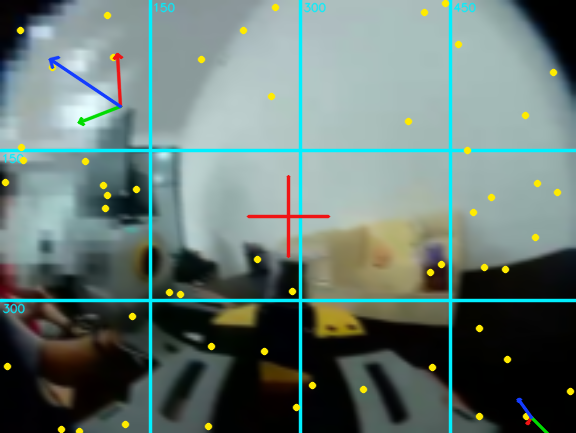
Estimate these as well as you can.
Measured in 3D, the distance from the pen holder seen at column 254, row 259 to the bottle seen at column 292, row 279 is 70.3 centimeters.
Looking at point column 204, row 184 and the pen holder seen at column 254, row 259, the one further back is point column 204, row 184.
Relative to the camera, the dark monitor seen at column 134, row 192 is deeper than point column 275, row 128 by 21.4 centimeters.
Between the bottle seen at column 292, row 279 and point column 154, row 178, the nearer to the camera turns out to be the bottle seen at column 292, row 279.
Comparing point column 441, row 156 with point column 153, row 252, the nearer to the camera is point column 153, row 252.
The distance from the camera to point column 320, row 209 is 60.7 centimeters.
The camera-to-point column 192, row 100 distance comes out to 165.5 centimeters.
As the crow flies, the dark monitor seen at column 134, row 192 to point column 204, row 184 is 58.8 centimeters.
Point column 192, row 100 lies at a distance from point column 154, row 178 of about 114.8 centimeters.
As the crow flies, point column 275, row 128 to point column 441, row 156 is 61.3 centimeters.
